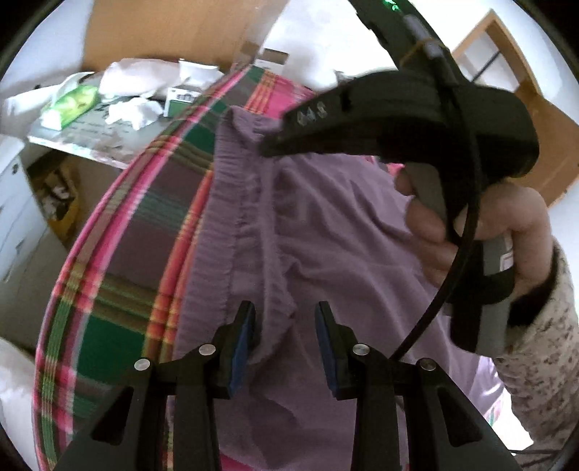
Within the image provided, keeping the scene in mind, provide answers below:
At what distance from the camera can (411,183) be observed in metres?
0.10

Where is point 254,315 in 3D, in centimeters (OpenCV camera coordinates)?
(-1.9, 3.6, 11.9)

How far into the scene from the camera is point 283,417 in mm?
101

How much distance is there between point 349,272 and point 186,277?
0.12 m

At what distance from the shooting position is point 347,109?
0.217 ft

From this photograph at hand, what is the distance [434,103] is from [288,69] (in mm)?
1399

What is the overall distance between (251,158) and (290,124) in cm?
10.4

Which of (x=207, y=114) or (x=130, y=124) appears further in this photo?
(x=130, y=124)

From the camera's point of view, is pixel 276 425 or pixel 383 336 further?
pixel 383 336

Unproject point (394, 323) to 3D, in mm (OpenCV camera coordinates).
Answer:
(93, 65, 172)

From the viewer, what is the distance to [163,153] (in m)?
0.16

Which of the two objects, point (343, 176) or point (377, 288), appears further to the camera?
point (343, 176)

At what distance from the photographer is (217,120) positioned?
0.22 meters

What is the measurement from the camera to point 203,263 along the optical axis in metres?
0.13

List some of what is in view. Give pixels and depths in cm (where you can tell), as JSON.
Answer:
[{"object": "purple garment", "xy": [326, 236], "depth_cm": 18.6}, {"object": "speckled sleeve", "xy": [543, 348]}, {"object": "plaid bedspread", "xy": [119, 254], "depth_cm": 10.9}]

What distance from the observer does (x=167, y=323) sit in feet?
0.35

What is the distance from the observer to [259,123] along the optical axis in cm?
21.3

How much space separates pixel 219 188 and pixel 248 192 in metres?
0.02
